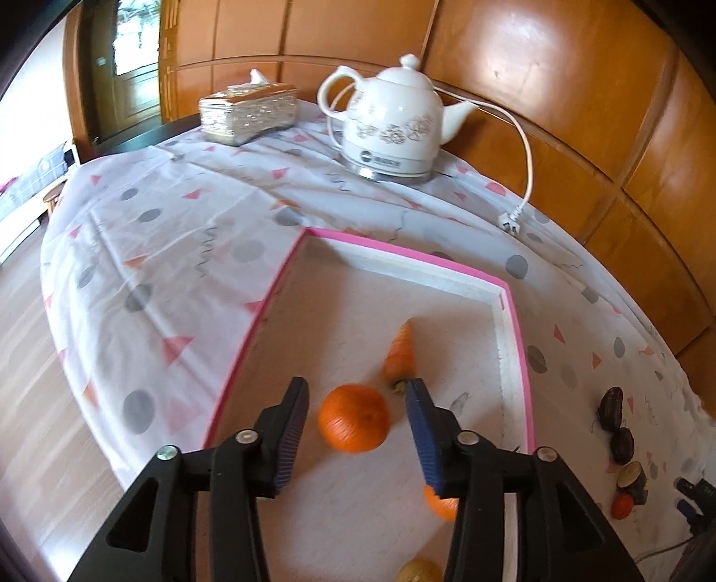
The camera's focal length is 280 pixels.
Taking the carrot at (400, 353) as the reference, the white kettle at (394, 127) is farther away by 4.8 in.
Of the two, the tissue box at (248, 112) and the surface at (287, 244), the one nearest the camera is the surface at (287, 244).
The distance between the lens and the surface at (219, 400) is 4.9 in.
